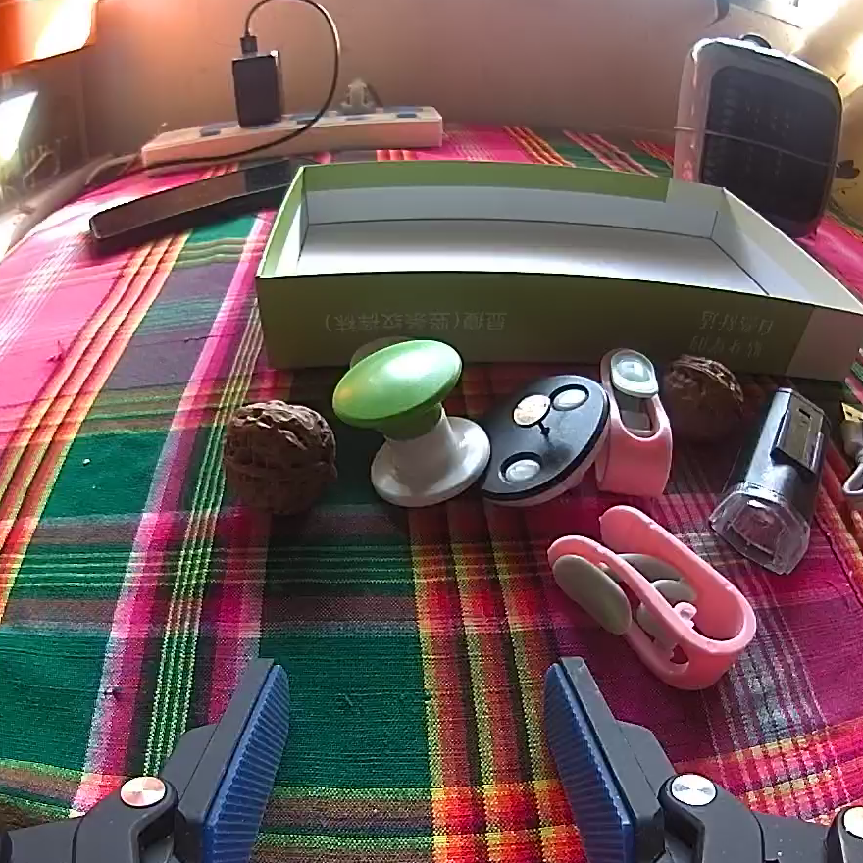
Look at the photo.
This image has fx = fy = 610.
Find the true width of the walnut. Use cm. About 2.9 centimeters
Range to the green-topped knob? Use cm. About 13.7 centimeters
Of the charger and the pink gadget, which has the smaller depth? The pink gadget
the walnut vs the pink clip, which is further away The walnut
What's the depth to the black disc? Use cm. About 15.3 centimeters
